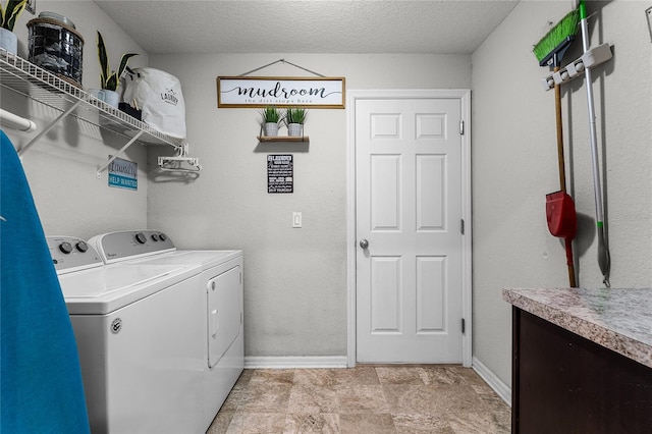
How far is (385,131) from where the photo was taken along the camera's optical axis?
8.07ft

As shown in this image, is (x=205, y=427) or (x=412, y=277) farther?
(x=412, y=277)

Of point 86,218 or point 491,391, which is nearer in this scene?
point 86,218

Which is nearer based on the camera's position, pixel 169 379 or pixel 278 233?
pixel 169 379

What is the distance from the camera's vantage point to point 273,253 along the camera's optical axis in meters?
2.46

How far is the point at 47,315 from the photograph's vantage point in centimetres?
70

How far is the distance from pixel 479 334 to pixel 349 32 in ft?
7.80

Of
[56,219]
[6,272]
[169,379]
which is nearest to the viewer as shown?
[6,272]

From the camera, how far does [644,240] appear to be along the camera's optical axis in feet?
3.75

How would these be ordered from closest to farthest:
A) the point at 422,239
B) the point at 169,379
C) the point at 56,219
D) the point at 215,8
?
the point at 169,379
the point at 56,219
the point at 215,8
the point at 422,239

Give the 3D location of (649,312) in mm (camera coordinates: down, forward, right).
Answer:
(209, 688, 710)

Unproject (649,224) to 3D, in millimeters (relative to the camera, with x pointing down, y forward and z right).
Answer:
(27, 1127, 1163)

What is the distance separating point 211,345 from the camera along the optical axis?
1.70m

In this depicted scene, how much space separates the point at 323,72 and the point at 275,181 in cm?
93

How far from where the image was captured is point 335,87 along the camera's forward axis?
8.02 ft

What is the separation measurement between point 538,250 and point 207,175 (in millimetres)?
2275

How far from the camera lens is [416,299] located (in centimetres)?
246

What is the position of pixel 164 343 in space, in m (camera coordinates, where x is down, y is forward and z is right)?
(0.49, 1.21, -0.62)

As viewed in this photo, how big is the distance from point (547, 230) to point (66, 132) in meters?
2.57

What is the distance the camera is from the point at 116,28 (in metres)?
2.09

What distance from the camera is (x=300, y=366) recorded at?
2.42m

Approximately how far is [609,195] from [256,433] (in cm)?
201

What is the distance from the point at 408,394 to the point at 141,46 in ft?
10.2
